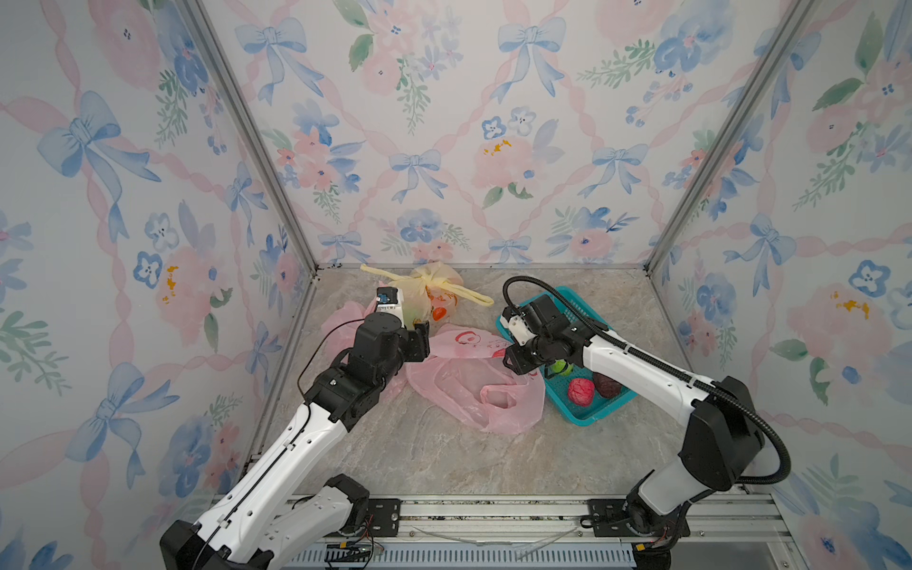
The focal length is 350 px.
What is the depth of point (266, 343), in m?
0.993
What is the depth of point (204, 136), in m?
0.763
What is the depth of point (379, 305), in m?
0.614
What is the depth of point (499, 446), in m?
0.859
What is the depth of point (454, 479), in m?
0.814
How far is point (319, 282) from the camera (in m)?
1.217
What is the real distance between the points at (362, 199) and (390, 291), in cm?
56.2
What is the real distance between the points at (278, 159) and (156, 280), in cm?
49.6
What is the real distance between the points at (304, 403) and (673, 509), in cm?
64.0
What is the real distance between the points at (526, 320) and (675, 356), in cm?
59.1
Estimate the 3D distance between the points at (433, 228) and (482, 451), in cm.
68.9
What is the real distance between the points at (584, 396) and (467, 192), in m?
0.658
